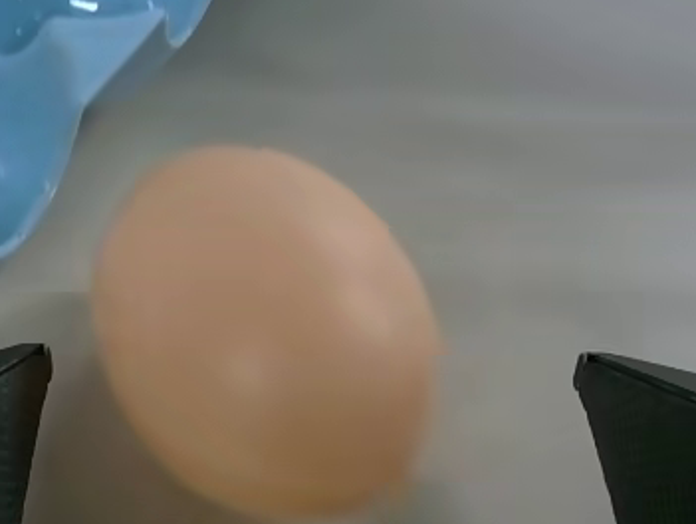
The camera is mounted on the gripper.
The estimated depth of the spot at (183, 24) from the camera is 136 mm.
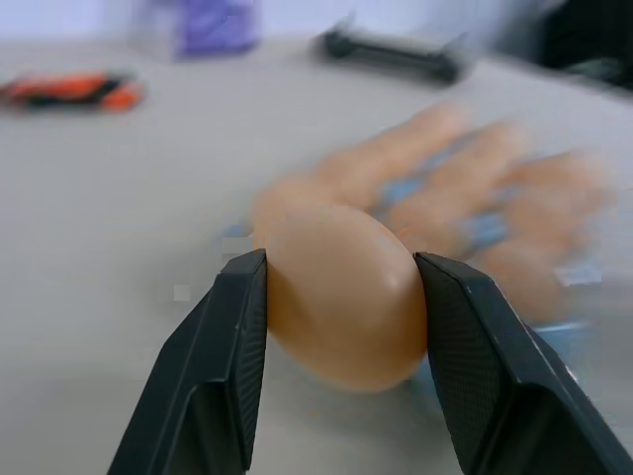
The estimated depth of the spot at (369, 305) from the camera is 86 mm.
